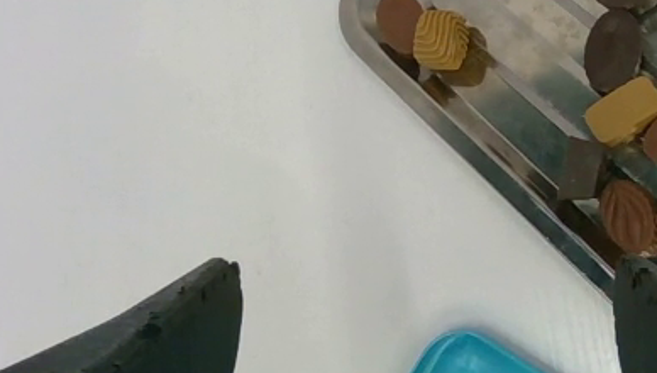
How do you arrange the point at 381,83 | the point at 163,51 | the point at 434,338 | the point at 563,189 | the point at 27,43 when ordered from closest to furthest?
the point at 563,189 < the point at 434,338 < the point at 381,83 < the point at 163,51 < the point at 27,43

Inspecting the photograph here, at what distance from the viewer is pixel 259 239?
415mm

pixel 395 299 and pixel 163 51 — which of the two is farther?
pixel 163 51

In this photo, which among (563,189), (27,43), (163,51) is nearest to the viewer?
(563,189)

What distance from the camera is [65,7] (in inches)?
21.51

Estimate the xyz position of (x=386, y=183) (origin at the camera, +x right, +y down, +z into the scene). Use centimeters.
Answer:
(3.1, -0.1, 37.5)

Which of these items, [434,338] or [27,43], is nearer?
[434,338]

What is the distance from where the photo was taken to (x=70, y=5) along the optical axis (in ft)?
1.78

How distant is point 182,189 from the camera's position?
45.4cm

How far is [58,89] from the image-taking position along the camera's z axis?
1.751 feet

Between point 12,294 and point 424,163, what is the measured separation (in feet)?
1.03

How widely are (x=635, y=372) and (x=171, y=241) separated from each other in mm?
358

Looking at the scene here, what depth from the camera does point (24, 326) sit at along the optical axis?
51.3 centimetres

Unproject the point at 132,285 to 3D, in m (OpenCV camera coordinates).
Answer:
(-0.116, 0.060, 0.463)

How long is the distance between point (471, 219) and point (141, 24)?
0.27 meters

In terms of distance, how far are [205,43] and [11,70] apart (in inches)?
7.39

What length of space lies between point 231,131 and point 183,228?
0.06m

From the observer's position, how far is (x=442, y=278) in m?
0.35

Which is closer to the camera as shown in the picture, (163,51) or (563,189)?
(563,189)

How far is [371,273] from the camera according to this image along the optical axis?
0.37 m

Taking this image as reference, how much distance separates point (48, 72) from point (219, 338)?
45.6 cm

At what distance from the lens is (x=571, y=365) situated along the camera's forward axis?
1.011 ft

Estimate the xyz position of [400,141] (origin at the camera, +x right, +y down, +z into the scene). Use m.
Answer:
(0.038, -0.023, 0.374)
